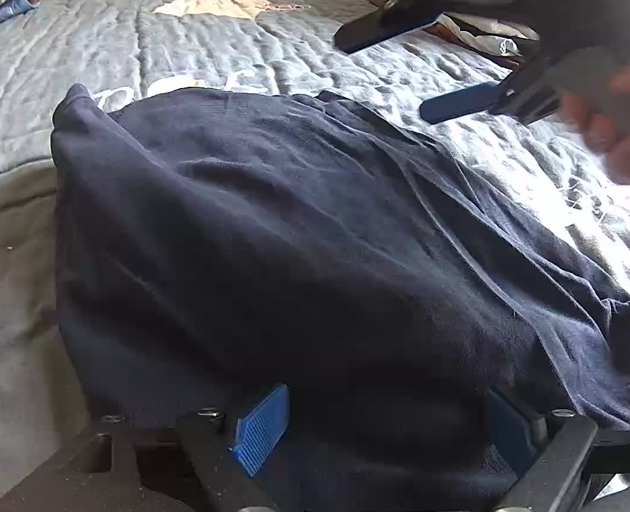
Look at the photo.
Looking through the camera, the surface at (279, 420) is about 132 mm away.
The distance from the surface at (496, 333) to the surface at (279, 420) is 81 mm.
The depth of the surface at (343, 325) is 150 mm.
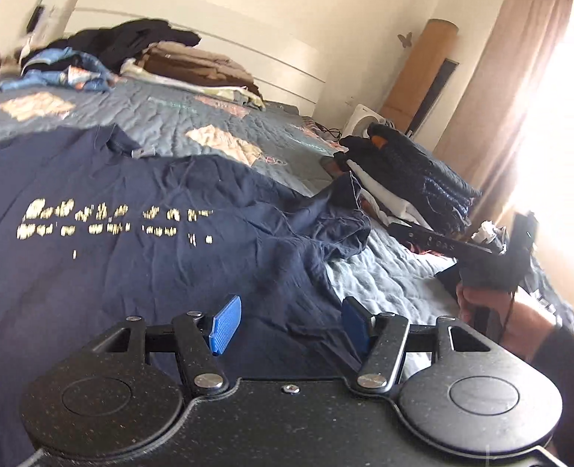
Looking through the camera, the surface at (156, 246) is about 274 mm away.
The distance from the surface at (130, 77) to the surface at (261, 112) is 662 mm.
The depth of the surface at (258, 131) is 944 mm.
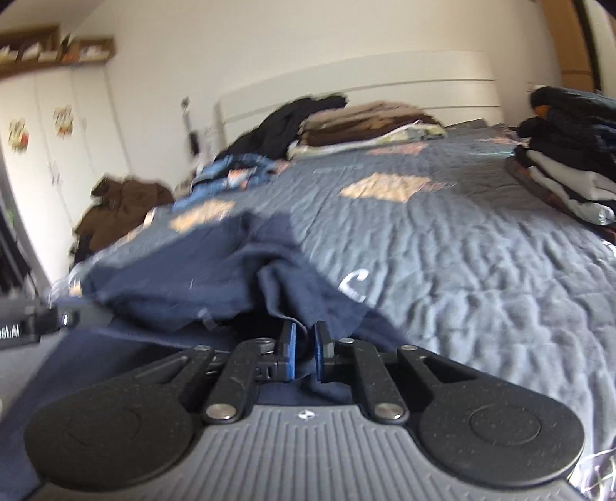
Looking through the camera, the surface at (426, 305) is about 273 mm away.
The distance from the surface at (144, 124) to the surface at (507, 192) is 2519 mm.
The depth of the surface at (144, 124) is 1950 mm.
